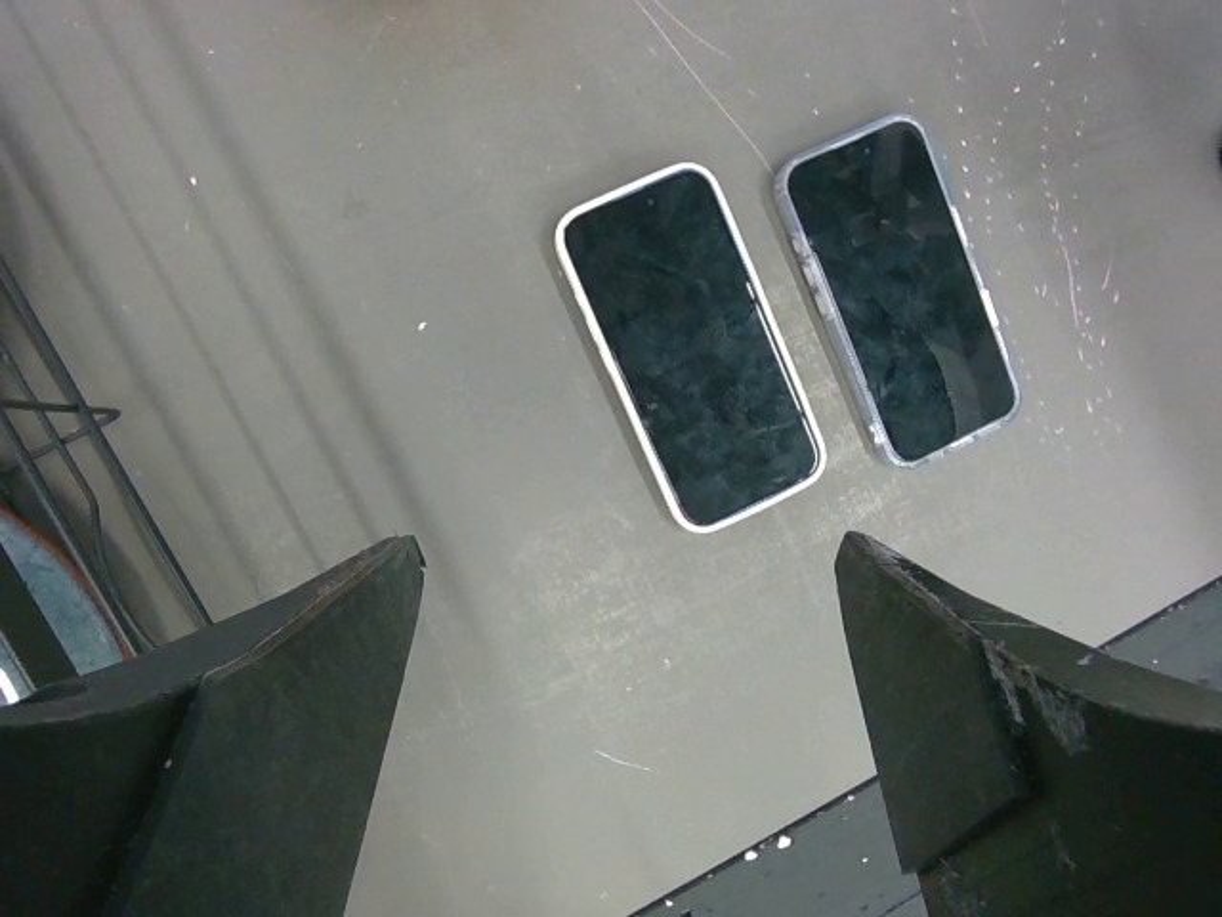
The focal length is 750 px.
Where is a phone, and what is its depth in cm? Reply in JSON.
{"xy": [669, 291], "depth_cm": 32.0}
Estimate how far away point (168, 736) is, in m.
0.070
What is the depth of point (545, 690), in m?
0.336
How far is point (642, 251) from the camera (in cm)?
31.9
